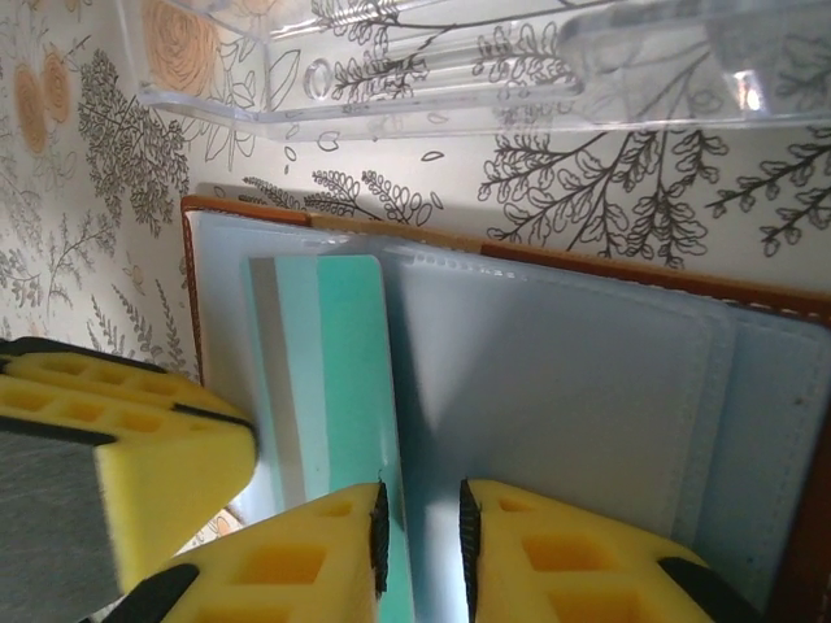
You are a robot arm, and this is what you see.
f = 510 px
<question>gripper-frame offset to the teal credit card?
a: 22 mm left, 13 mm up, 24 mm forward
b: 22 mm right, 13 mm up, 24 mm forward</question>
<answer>a</answer>
